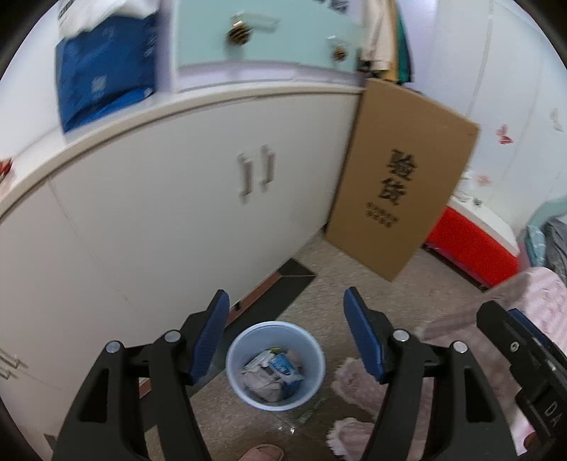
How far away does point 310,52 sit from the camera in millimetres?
466

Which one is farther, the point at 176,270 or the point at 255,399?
the point at 255,399

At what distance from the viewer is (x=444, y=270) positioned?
106.2cm

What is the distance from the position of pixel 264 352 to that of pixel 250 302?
0.781 ft

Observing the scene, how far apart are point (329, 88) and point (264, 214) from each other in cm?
41.5

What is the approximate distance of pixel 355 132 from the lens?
0.730 m

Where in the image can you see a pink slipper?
(262,452)

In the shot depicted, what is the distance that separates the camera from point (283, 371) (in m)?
0.603

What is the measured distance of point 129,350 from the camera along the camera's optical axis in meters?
0.061

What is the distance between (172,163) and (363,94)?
28.59 inches

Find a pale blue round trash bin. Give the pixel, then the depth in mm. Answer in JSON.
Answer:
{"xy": [275, 365], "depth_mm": 611}

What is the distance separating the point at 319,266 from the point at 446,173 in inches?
27.32

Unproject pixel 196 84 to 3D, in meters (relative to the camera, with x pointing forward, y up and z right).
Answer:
(0.334, 0.309, -0.181)

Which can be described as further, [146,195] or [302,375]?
[302,375]

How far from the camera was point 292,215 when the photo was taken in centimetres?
75.4

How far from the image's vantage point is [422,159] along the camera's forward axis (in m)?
0.610

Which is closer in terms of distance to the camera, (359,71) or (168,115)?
(168,115)

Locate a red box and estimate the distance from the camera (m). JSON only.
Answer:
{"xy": [471, 245], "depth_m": 0.894}

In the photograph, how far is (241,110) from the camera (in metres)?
0.345

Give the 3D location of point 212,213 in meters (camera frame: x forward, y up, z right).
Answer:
(0.441, 0.050, -0.154)

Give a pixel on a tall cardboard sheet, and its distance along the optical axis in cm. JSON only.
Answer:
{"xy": [400, 177], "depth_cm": 70.9}
